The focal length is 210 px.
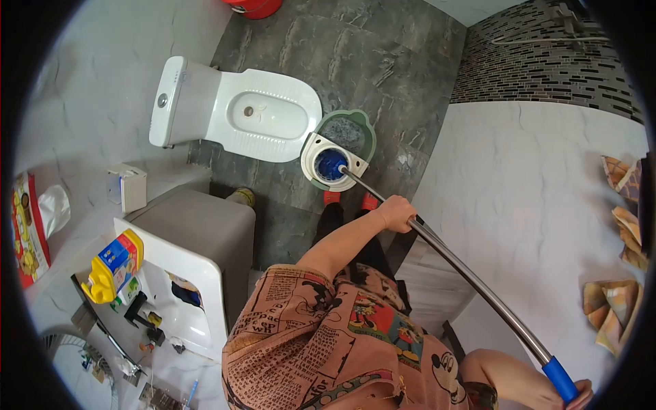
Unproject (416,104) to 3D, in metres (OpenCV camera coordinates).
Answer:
(0.482, -0.589, 1.058)

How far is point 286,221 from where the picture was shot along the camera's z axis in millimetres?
1308

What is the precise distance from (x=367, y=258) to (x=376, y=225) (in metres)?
0.188

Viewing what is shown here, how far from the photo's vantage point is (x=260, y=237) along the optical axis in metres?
1.338

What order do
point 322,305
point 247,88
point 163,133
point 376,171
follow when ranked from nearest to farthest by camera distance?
point 322,305
point 163,133
point 247,88
point 376,171

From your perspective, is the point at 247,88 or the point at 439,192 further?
the point at 439,192

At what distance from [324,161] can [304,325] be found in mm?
787

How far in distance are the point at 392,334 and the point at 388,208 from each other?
1.154 feet

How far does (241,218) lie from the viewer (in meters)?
0.825

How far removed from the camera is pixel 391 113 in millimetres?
1095

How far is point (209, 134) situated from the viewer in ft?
2.987

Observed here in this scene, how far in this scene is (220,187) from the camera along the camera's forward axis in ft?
3.869

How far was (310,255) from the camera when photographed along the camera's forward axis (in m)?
0.349

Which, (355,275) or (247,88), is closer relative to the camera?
(355,275)

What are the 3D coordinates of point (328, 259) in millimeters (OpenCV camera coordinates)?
(-8, 93, 353)

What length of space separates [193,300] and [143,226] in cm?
113.2

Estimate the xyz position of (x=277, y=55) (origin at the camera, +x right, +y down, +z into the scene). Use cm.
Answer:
(-30.9, -82.2, 91.2)

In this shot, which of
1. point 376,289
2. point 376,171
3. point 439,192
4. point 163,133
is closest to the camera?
point 376,289

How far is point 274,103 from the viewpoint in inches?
38.57

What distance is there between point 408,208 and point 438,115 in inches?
36.22

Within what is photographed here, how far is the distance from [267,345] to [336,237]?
27.3 centimetres

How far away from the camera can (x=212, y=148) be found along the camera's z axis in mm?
1089

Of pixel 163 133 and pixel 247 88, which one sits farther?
pixel 247 88
